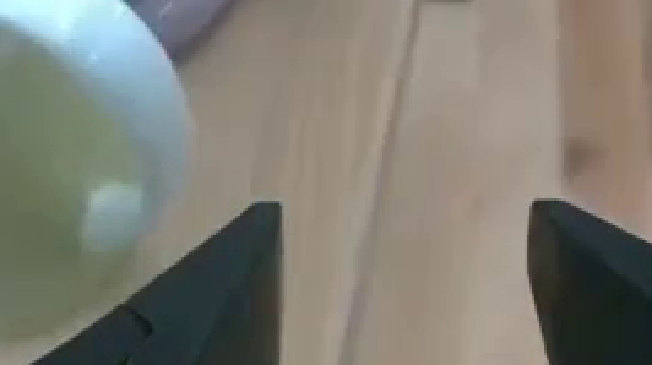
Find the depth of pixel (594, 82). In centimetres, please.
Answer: 41.6 cm
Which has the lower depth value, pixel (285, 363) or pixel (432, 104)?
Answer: pixel (285, 363)
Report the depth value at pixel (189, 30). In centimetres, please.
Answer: 25.2 cm
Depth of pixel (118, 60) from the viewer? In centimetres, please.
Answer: 14.5 cm
